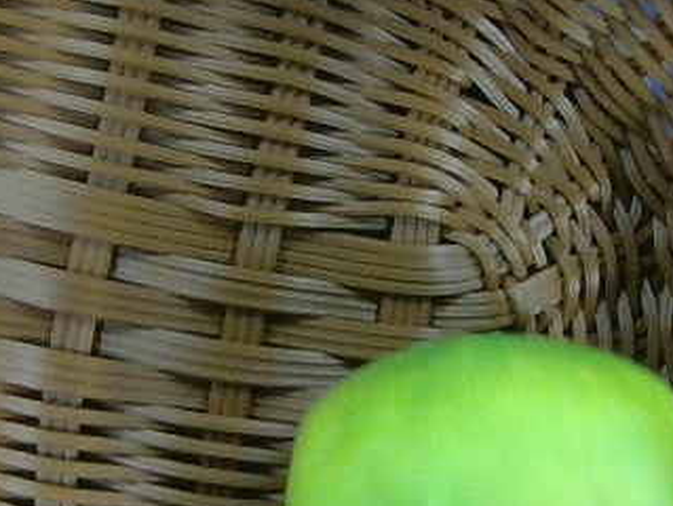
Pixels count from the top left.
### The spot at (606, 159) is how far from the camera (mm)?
220

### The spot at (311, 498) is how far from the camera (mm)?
159

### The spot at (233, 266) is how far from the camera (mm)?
215

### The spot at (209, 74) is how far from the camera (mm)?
214

